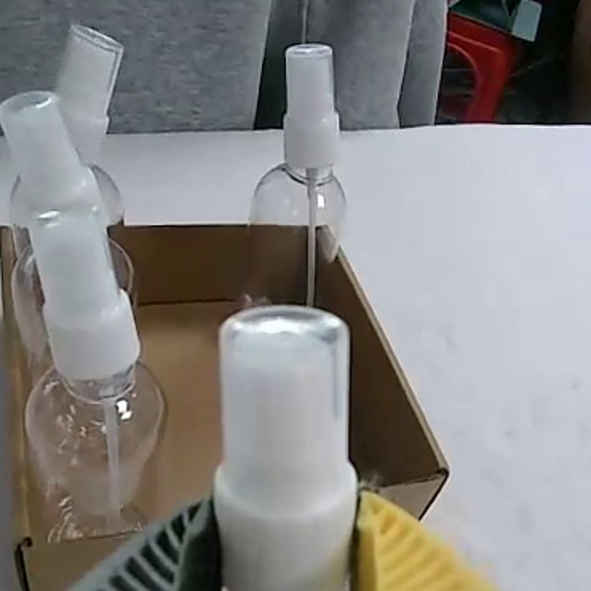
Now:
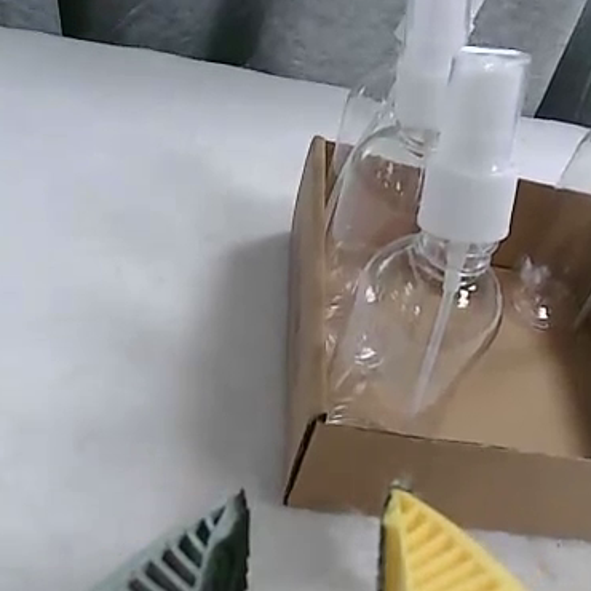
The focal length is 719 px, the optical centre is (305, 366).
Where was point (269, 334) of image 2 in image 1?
[2, 431]
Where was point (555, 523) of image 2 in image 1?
hidden
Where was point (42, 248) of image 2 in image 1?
out of view
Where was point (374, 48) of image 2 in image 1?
hidden
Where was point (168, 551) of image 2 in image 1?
on the gripper
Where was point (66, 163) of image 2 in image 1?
out of view
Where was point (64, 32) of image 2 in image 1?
out of view
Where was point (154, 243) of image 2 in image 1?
out of view
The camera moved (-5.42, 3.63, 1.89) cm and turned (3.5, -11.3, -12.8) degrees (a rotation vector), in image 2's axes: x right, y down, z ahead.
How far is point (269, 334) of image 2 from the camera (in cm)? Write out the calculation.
Same point in image 1: (2, 431)
Lens distortion: small
Corrected for the turn = (2, 431) rotated by (-3.5, 11.3, 12.8) degrees = (145, 420)
Parallax in x = 145 - 269 = -124 px
Pixels from centre = 145 - 305 = -160 px
Depth = (focal length × move right - pixels from centre × move ahead) / parallax = (719 × (-5.42) - (-160) × 1.89) / (-124) = (-3896.98 - (-302.4)) / (-124) = -3594.58 / (-124) = 29.0 cm
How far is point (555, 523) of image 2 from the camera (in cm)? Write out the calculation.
Same point in image 1: hidden, so can't triangulate
Depth ≈ 25.1 cm
